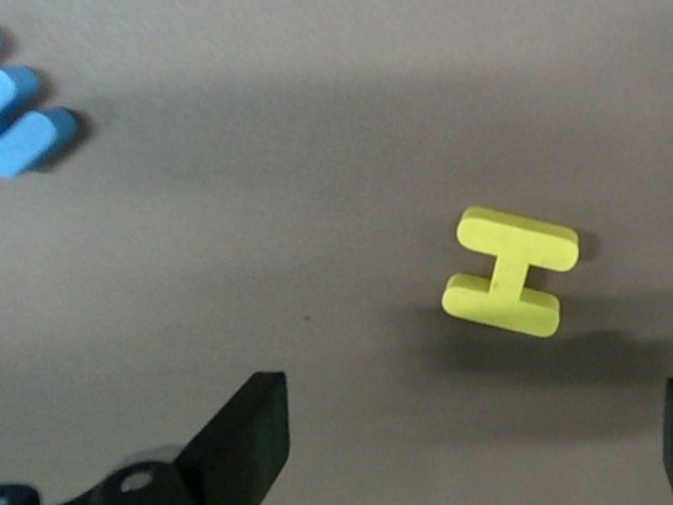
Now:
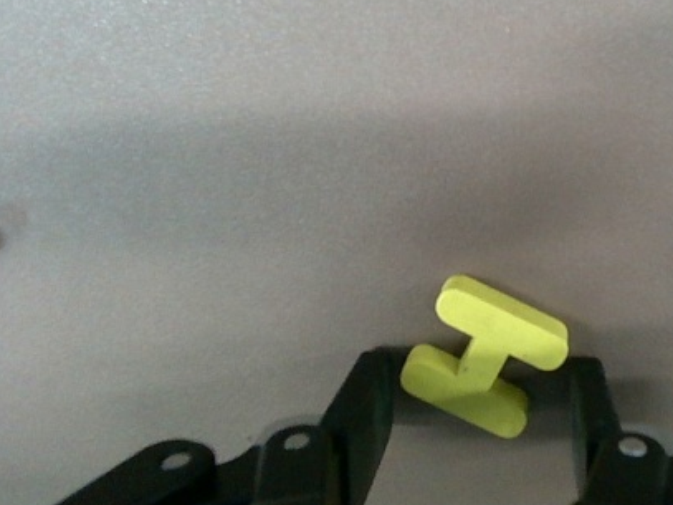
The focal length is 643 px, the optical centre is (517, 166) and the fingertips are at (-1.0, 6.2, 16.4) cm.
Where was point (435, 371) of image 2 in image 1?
[470, 293]
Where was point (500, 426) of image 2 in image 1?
[535, 328]
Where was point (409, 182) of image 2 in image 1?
[426, 132]
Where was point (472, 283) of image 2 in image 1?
[488, 212]
